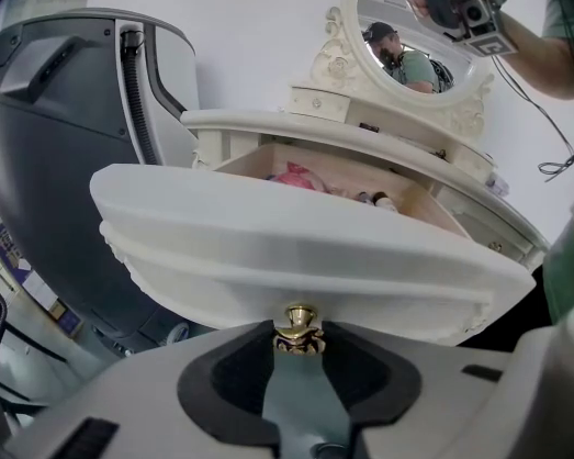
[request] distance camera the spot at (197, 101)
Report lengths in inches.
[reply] About 19.0 in.
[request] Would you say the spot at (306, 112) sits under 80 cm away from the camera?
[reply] Yes.
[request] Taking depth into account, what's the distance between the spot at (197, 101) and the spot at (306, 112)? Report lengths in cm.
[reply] About 39.6 cm.
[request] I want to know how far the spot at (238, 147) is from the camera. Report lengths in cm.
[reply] About 31.4 cm.
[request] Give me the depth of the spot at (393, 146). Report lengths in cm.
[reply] About 21.0 cm.
